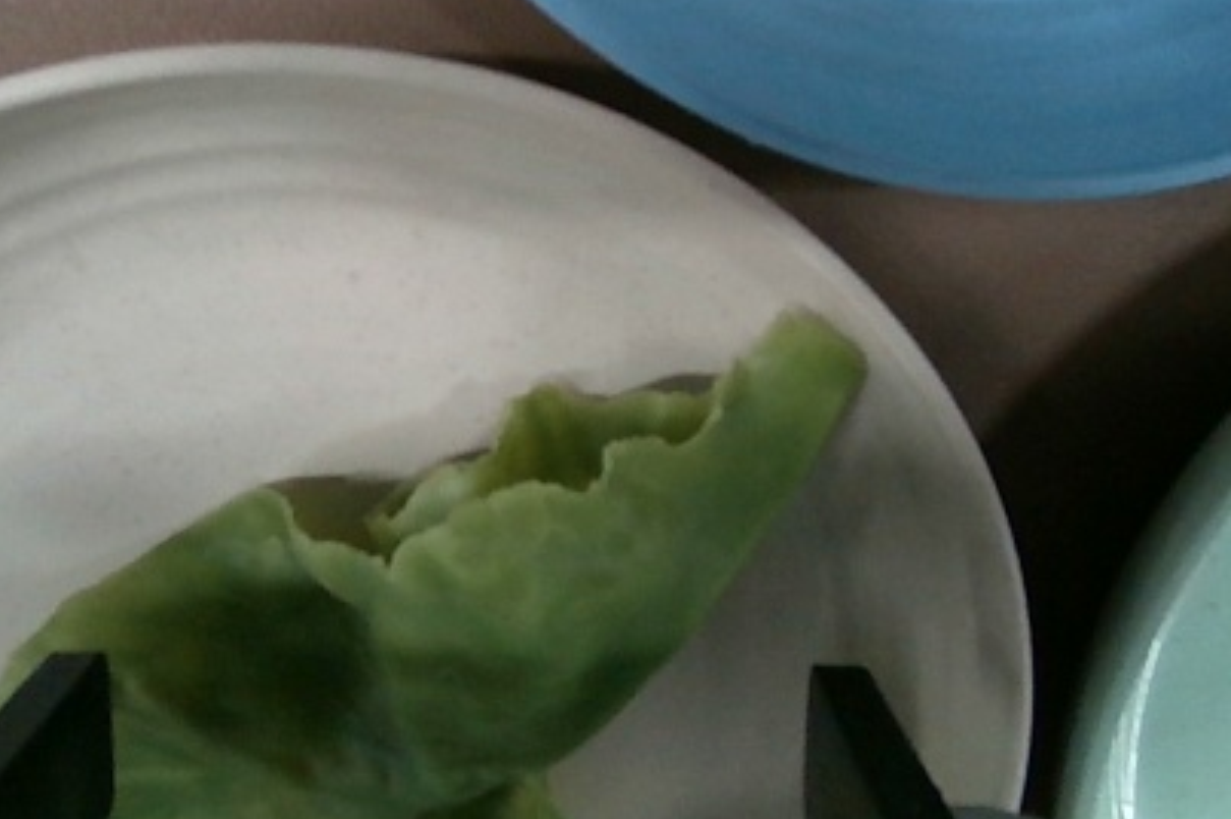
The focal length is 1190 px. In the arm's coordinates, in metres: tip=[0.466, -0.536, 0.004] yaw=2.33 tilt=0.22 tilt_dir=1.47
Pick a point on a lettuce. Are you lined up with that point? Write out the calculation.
Lettuce: pixel (358, 664)
Going straight down, the gripper lands at: (460, 720)
Gap right in the picture ≈ -0.013 m
Gap up in the picture ≈ 0.015 m
Picture right, in the arm's axes = (cos(yaw), sin(yaw)) = (cos(2.33), sin(2.33)) = (-0.688, 0.725)
Picture up, in the arm's axes = (-sin(yaw), cos(yaw)) = (-0.725, -0.688)
Move = gap right × picture right + gap up × picture up = -0.013 × (-0.688, 0.725) + 0.015 × (-0.725, -0.688) = (-0.002, -0.020) m
New position = tip + move = (0.466, -0.536) + (-0.002, -0.020) = (0.464, -0.556) m
Distance to move = √((-0.002)² + (-0.020)²) = 0.02010 m
Lined up (within 0.02 m)? 0.02010 ≥ 0.02, so no
